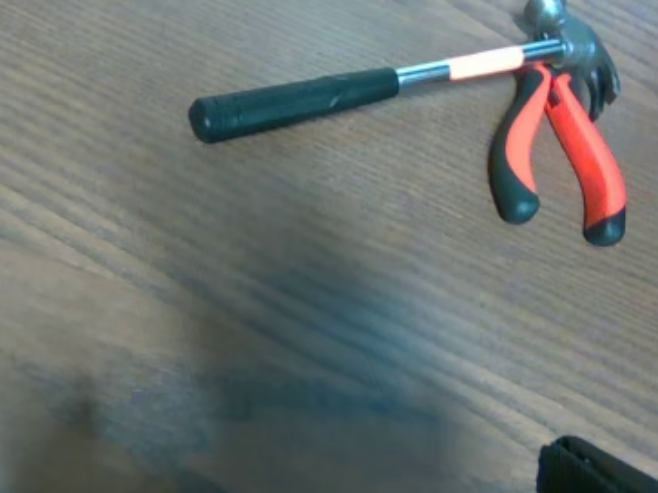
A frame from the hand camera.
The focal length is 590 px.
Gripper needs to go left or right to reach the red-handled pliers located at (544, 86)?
right

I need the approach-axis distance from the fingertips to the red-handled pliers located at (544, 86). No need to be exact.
~7in

